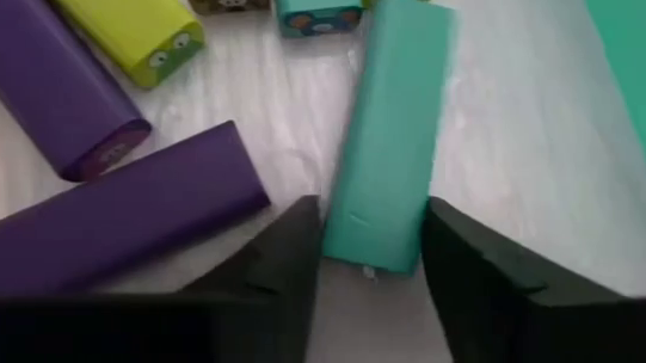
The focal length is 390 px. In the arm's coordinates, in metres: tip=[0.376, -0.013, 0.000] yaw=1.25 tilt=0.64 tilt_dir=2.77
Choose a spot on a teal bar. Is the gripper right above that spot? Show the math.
Teal bar: at (380, 201)
Going straight down, the gripper lands at: (367, 216)
Error right in the image ≈ 0.002 m
Error up in the image ≈ 0.003 m
Image right, in the arm's axes = (cos(yaw), sin(yaw)) = (cos(1.25), sin(1.25)) = (0.315, 0.949)
Image up, in the arm's axes = (-sin(yaw), cos(yaw)) = (-0.949, 0.315)
Move = error right × image right + error up × image up = 0.002 × (0.315, 0.949) + 0.003 × (-0.949, 0.315) = (-0.002, 0.003) m
New position = tip + move = (0.376, -0.013) + (-0.002, 0.003) = (0.374, -0.010) m
Distance to move = √((-0.002)² + 0.003²) = 0.004 m
Lined up (within 0.02 m)? 0.004 < 0.02, so yes
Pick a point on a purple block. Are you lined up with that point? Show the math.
Purple block: at (72, 108)
Going straight down, the gripper lands at: (367, 216)
Error right in the image ≈ -0.078 m
Error up in the image ≈ 0.026 m
Image right, in the arm's axes = (cos(yaw), sin(yaw)) = (cos(1.25), sin(1.25)) = (0.315, 0.949)
Image up, in the arm's axes = (-sin(yaw), cos(yaw)) = (-0.949, 0.315)
Move = error right × image right + error up × image up = -0.078 × (0.315, 0.949) + 0.026 × (-0.949, 0.315) = (-0.049, -0.066) m
New position = tip + move = (0.376, -0.013) + (-0.049, -0.066) = (0.327, -0.079) m
Distance to move = √((-0.049)² + (-0.066)²) = 0.082 m
Lined up (within 0.02 m)? 0.082 ≥ 0.02, so no
